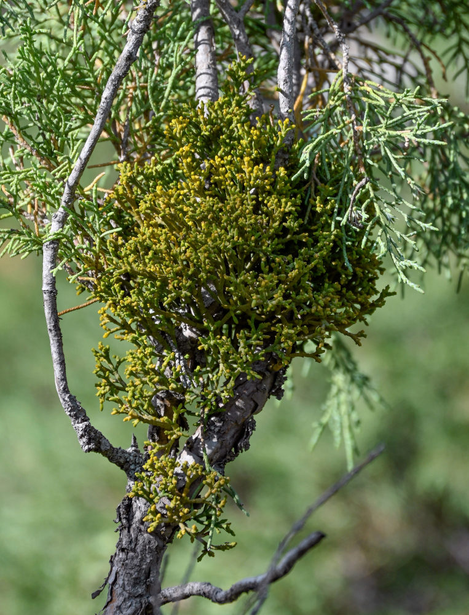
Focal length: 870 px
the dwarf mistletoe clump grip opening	84 mm
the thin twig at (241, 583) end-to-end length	50 mm
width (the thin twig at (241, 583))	4 mm
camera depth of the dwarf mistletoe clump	263 mm
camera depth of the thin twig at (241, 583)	241 mm
